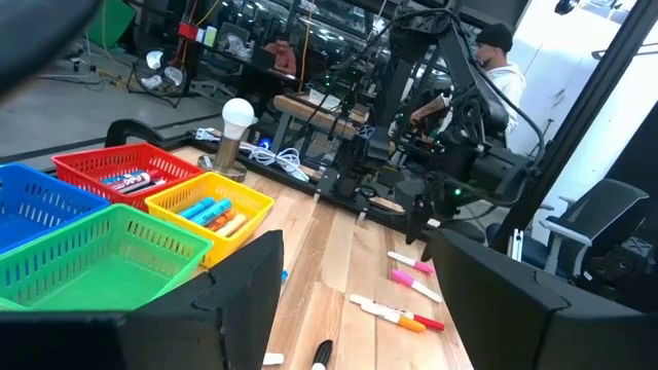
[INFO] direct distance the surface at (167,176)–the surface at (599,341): 21.6 inches.
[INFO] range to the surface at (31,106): 103.3 inches.
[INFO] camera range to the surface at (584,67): 137.4 inches.
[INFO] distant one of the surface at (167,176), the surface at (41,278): The surface at (167,176).
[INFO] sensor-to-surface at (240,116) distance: 24.3 inches.
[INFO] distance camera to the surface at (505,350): 2.8 inches.
